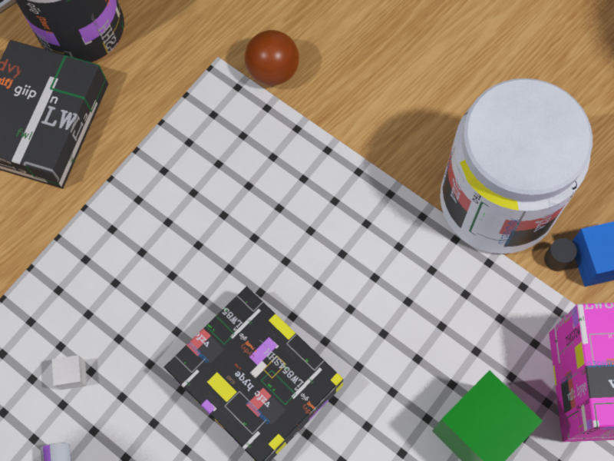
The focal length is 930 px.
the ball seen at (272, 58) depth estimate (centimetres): 66
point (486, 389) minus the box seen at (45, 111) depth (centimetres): -10
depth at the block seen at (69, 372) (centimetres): 61
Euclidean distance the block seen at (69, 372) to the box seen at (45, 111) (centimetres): 19
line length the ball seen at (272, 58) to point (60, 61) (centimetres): 15
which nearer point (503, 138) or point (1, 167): point (503, 138)
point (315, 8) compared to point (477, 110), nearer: point (477, 110)
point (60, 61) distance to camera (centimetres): 67
